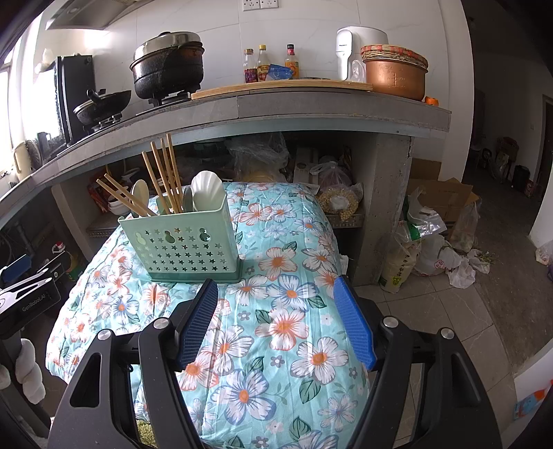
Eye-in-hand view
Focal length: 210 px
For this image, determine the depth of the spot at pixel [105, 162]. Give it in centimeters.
54.2 cm.
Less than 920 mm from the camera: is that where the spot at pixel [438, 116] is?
yes
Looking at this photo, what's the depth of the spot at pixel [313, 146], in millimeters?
Looks like 931 mm.
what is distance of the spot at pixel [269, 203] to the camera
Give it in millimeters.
That's 500 mm.
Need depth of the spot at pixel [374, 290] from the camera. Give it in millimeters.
The spot at pixel [374, 290] sits about 849 mm away.
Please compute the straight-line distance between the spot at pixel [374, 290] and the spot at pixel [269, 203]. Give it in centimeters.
Straight line: 67.1 cm.
